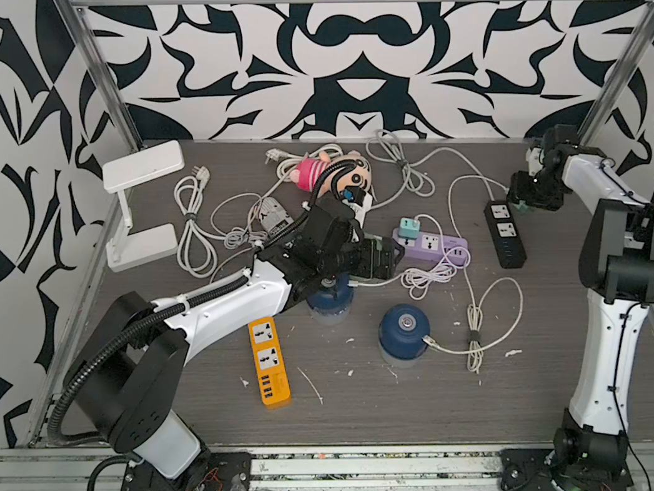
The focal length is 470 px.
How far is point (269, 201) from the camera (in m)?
1.06
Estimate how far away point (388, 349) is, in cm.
81.5
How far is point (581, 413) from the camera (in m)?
0.67
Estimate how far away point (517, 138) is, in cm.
126.5
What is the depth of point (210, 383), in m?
0.85
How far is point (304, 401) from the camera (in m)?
0.83
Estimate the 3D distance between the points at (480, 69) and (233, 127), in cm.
62.6
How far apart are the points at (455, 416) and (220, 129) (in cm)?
85.7
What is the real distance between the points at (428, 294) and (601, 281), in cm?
37.1
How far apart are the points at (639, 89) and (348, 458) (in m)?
0.96
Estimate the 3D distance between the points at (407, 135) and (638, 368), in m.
0.75
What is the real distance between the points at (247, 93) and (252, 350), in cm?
60.5
